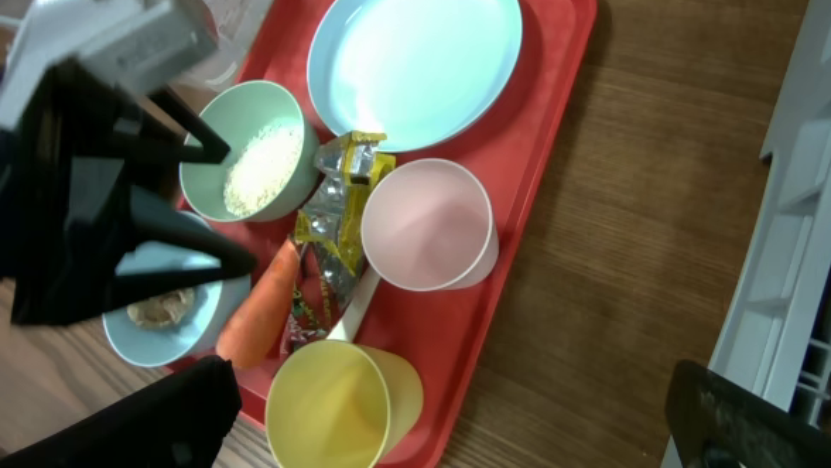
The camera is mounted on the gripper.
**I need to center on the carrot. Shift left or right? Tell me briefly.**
Left, no doubt.

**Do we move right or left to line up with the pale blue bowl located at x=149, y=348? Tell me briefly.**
Going by the photo, left.

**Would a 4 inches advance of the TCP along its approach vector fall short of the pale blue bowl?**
yes

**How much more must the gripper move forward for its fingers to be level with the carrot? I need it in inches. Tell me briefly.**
7.6 inches more.

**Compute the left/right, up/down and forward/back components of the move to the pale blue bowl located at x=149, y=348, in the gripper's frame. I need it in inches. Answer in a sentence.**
Move the gripper 9.3 inches to the left, 6.9 inches down and 8.1 inches forward.

